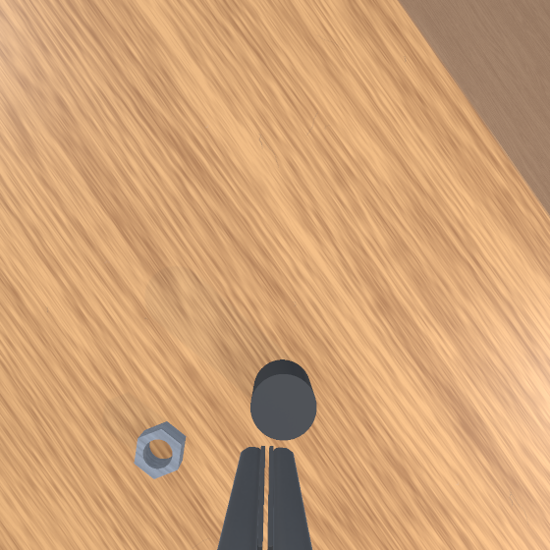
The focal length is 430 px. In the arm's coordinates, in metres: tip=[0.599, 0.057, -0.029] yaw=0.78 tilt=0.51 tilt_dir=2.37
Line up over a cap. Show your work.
Cap: pixel (283, 401)
Going straight down, the gripper lands at: (269, 401)
Error right in the picture ≈ 0.006 m
Error up in the picture ≈ 0.000 m
Picture right, in the arm's axes = (cos(yaw), sin(yaw)) = (cos(0.78), sin(0.78)) = (0.711, 0.703)
Picture up, in the arm's axes = (-sin(yaw), cos(yaw)) = (-0.703, 0.711)
Move = error right * picture right + error up * picture up = 0.006 * (0.711, 0.703) + 0.000 * (-0.703, 0.711) = (0.004, 0.004) m
Goal = tip + move = (0.599, 0.057) + (0.004, 0.004) = (0.603, 0.061) m
Length of the move = sqrt(0.004^2 + 0.004^2) = 0.006 m
Already lined up (within 0.02 m)? 0.006 < 0.02, so yes
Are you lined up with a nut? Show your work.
Nut: pixel (154, 462)
Going straight down, the gripper lands at: (269, 401)
Error right in the picture ≈ -0.051 m
Error up in the picture ≈ -0.036 m
Picture right, in the arm's axes = (cos(yaw), sin(yaw)) = (cos(0.78), sin(0.78)) = (0.711, 0.703)
Picture up, in the arm's axes = (-sin(yaw), cos(yaw)) = (-0.703, 0.711)
Move = error right * picture right + error up * picture up = -0.051 * (0.711, 0.703) + (-0.036) * (-0.703, 0.711) = (-0.011, -0.061) m
Goal = tip + move = (0.599, 0.057) + (-0.011, -0.061) = (0.588, -0.004) m
Length of the move = sqrt((-0.011)^2 + (-0.061)^2) = 0.062 m
Lined up (within 0.02 m)? 0.062 >= 0.02, so no
